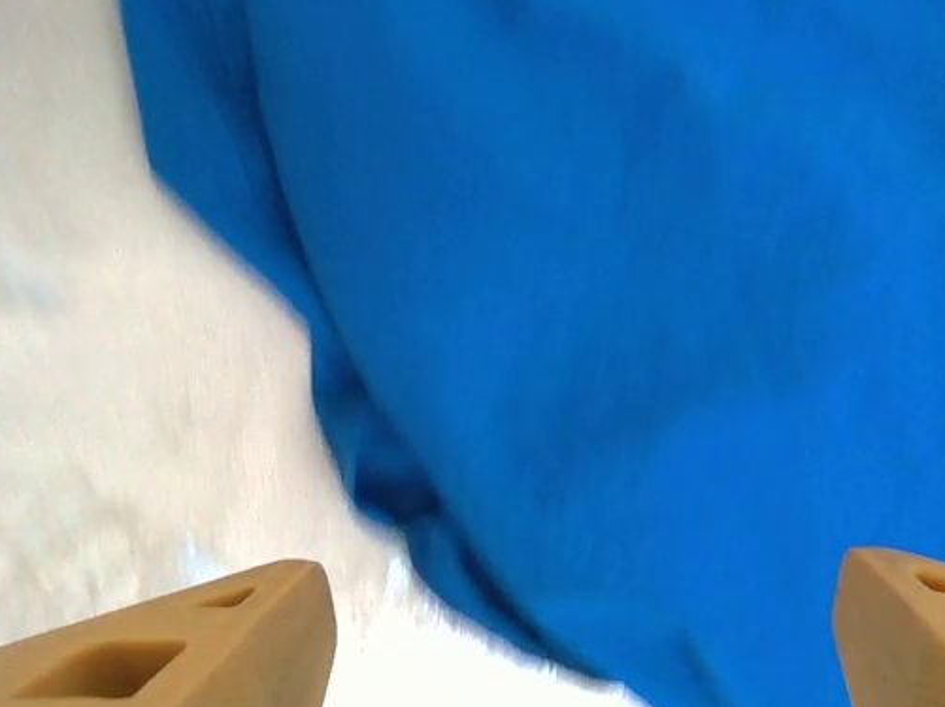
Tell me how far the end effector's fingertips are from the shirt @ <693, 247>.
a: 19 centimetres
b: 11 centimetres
a: 19 centimetres

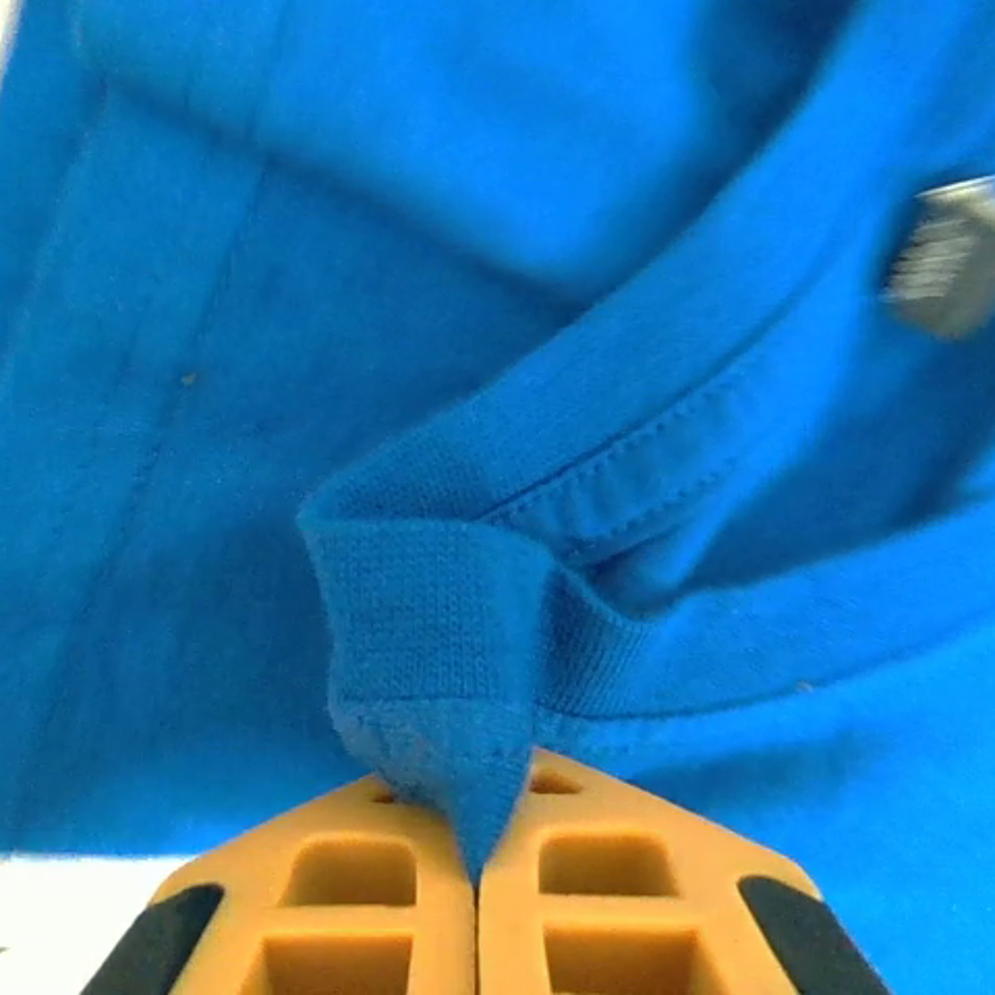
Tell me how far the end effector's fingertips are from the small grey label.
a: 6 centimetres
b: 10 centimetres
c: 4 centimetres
b: 10 centimetres

